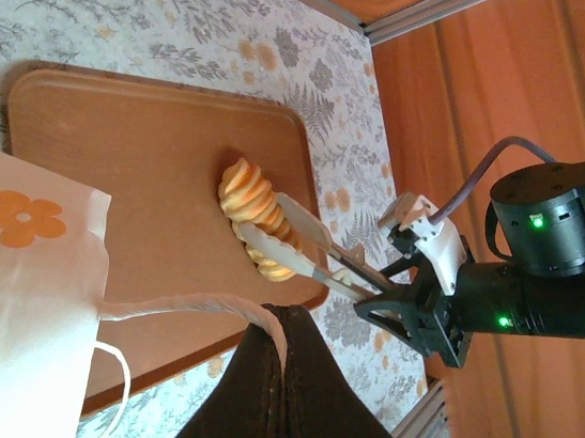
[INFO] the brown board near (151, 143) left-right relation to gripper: left
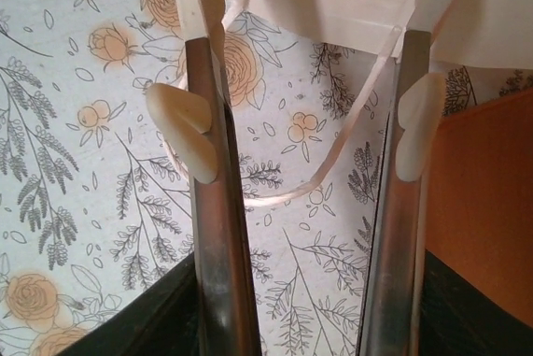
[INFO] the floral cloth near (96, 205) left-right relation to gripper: left
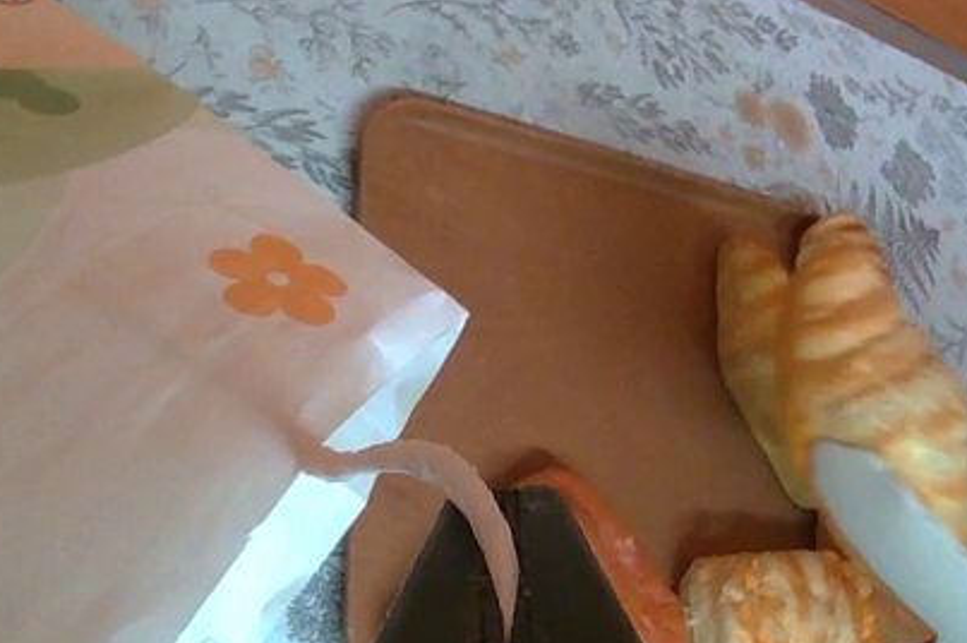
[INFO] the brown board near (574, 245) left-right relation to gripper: right
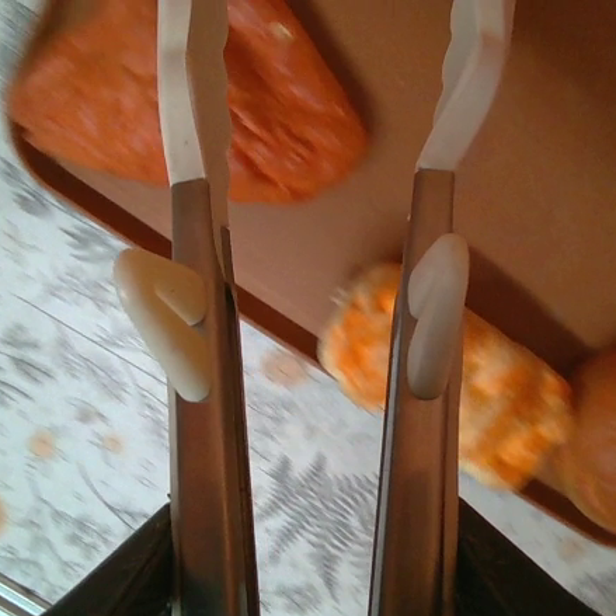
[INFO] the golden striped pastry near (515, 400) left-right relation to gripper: right
